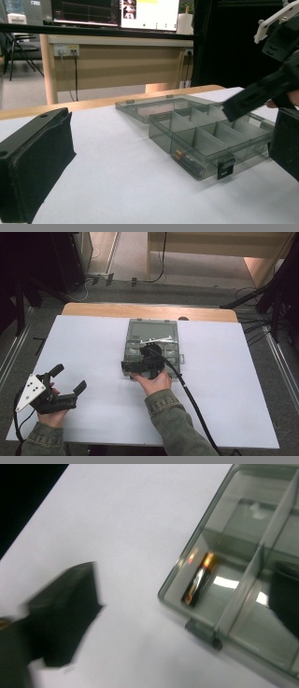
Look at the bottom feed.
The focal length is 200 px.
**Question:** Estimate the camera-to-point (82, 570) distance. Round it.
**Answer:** approx. 9cm

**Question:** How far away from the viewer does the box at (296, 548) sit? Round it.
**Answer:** approx. 15cm

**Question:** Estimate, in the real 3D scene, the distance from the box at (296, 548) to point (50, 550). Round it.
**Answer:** approx. 31cm

